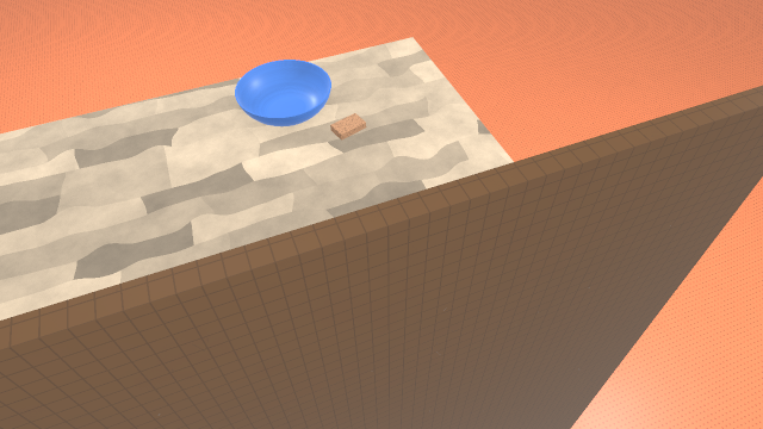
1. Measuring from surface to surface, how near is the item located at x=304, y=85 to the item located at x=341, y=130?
0.031 m
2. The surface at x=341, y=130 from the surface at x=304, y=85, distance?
0.155 m
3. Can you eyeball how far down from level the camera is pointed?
50 deg
